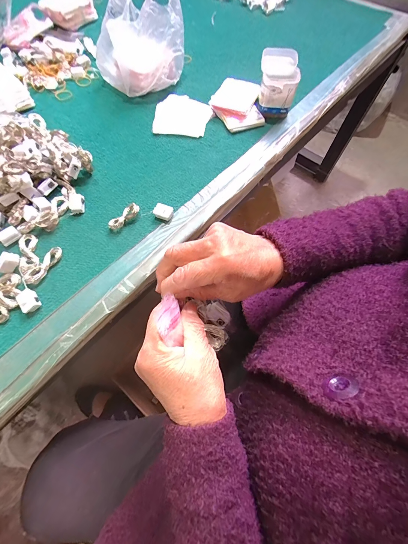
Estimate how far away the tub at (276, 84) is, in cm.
48.2
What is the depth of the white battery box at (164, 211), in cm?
38.8
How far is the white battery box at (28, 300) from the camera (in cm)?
32.4
